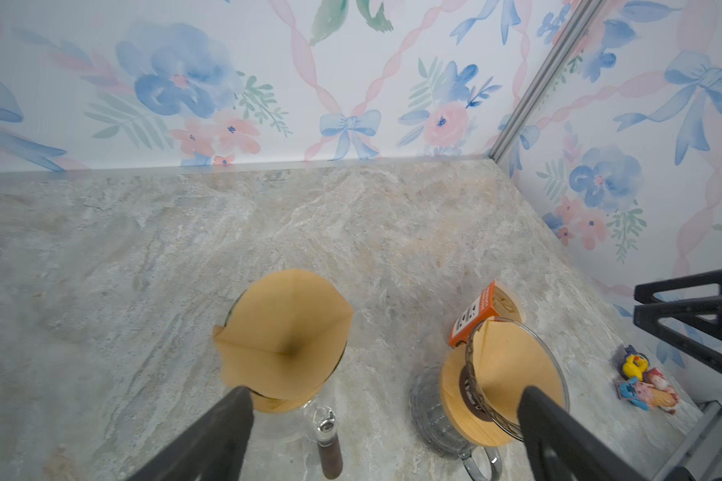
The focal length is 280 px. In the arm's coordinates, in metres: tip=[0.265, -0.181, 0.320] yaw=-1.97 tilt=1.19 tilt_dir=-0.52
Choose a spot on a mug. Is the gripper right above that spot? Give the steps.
Mug: at (431, 411)
Going straight down, the gripper lands at: (317, 464)
Error right in the image: about 0.129 m
Error up in the image: about 0.048 m
Image right, in the arm's axes = (cos(yaw), sin(yaw)) = (cos(-1.97), sin(-1.97)) = (-0.389, -0.921)
Image up, in the arm's axes = (-sin(yaw), cos(yaw)) = (0.921, -0.389)
Move = error right * image right + error up * image up = 0.129 * (-0.389, -0.921) + 0.048 * (0.921, -0.389) = (-0.006, -0.137) m
Goal = tip + move = (0.265, -0.181) + (-0.006, -0.137) = (0.259, -0.318) m
Distance to move = sqrt((-0.006)^2 + (-0.137)^2) = 0.137 m
Lined up (within 0.02 m)? 0.137 >= 0.02, so no
